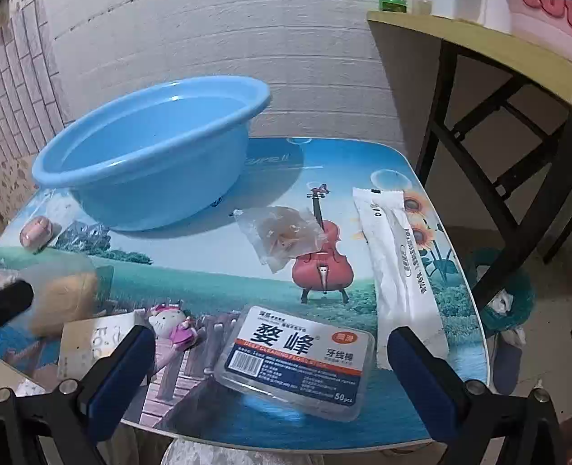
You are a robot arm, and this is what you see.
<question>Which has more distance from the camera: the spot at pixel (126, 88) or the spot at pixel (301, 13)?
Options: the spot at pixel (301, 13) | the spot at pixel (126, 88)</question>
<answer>the spot at pixel (126, 88)</answer>
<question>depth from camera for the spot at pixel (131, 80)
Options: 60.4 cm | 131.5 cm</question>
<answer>60.4 cm</answer>
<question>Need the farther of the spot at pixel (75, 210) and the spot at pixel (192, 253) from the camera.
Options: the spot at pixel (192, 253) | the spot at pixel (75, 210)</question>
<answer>the spot at pixel (75, 210)</answer>
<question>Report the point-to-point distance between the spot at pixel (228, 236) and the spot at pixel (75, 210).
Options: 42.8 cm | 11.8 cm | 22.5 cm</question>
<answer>22.5 cm</answer>
